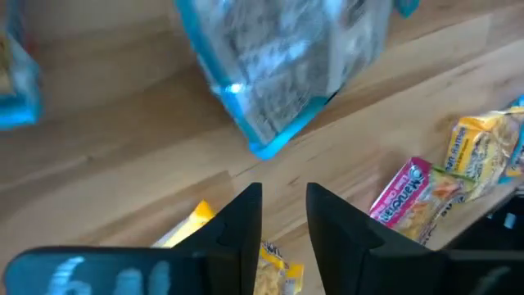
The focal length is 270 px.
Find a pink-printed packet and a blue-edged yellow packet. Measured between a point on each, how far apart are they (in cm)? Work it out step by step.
Pink-printed packet: at (422, 188), depth ≈ 27.0 cm
Blue-edged yellow packet: at (279, 274), depth ≈ 20.9 cm
Offset across the image ≈ 16.1 cm
Depth offset = 27.0 − 20.9 = 6.1 cm
Straight-line distance = √(offset across the image² + depth offset²) = √(16.1² + 6.1²) = 17.2 cm
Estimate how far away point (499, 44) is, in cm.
30.8
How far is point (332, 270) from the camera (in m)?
0.079
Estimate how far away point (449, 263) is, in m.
0.037
